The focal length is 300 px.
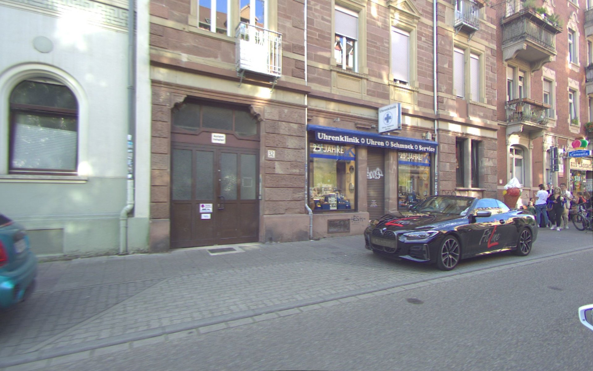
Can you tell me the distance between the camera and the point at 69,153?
664 cm

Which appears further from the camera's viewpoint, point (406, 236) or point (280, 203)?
point (280, 203)

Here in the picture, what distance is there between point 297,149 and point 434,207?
12.9ft

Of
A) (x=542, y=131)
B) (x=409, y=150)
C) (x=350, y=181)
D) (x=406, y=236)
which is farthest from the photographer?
(x=542, y=131)

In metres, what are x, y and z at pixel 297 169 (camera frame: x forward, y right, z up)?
(8.55, -0.04, 0.48)

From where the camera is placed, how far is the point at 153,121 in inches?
265

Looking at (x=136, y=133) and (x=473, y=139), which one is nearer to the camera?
(x=136, y=133)

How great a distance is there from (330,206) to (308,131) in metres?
2.39

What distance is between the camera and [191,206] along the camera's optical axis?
7.42 m

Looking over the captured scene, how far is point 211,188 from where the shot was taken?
765cm

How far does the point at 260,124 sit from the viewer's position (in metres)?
8.12

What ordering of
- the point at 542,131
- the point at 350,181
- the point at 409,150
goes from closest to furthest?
the point at 350,181
the point at 409,150
the point at 542,131

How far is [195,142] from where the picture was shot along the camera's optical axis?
24.4ft

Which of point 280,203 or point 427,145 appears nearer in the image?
point 280,203

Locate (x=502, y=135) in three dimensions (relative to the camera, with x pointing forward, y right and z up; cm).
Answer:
(1420, 951, 236)

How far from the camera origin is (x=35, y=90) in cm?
910

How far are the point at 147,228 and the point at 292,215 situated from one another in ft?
11.7

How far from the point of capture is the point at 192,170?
24.3 ft

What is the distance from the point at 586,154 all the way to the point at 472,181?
1189 cm

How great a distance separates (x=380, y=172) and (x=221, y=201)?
571 centimetres

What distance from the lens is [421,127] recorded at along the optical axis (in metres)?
11.4

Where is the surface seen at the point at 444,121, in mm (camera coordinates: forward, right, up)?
(11926, 5702, 2506)

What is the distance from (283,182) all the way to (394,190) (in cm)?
447
